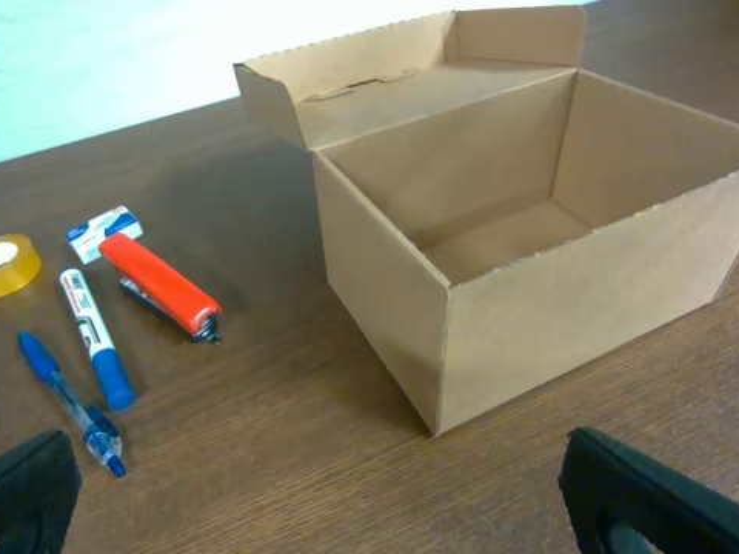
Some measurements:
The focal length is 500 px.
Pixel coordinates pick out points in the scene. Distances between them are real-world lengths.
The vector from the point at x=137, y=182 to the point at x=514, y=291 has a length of 38.8 centimetres.
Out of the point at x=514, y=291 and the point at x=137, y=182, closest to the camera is the point at x=514, y=291.
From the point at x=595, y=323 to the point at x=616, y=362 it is 4.3 centimetres.
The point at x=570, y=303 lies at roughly 23.4 centimetres from the camera.
